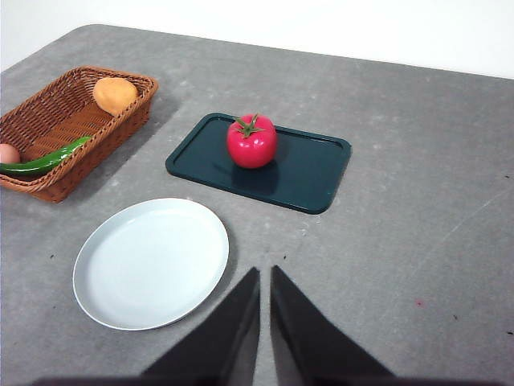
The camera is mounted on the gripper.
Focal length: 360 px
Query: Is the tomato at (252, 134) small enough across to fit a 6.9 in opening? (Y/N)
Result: Y.
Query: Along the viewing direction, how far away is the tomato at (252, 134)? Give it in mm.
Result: Estimated at 515 mm.
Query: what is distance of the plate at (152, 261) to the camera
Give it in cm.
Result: 45.0 cm.
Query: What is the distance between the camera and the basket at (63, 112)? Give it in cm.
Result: The basket at (63, 112) sits about 65.8 cm away.
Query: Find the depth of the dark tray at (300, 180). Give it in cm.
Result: Around 53.4 cm.
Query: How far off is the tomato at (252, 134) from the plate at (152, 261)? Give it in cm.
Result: 21.7 cm
